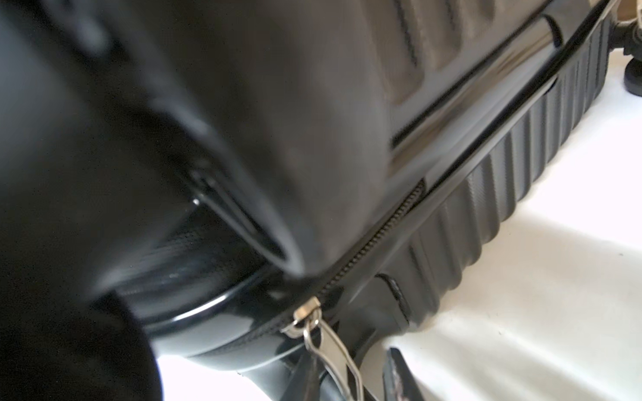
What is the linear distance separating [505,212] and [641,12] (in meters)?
0.21

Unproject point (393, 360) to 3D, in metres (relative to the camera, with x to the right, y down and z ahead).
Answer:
(0.022, 0.044, 0.084)

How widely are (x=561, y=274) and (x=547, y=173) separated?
83 millimetres

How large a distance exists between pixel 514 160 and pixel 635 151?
102 millimetres

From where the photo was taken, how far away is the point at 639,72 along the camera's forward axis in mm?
222

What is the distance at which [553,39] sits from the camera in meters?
0.14

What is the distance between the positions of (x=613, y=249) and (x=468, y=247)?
75 mm

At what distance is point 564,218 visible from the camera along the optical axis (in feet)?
0.57

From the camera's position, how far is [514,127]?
157mm

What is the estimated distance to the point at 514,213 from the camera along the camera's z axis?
0.623 feet

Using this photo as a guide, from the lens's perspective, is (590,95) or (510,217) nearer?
(510,217)

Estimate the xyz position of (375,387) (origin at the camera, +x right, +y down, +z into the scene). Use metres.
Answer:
(0.031, 0.097, 0.159)

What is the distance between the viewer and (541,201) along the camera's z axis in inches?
7.42

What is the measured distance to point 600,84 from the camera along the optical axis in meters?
0.22

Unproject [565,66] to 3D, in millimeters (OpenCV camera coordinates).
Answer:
(151, -77, 169)

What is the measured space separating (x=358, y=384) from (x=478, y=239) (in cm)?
10.8

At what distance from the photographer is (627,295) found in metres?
0.13

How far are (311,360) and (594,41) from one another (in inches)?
10.84

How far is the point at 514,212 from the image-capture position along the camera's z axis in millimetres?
190
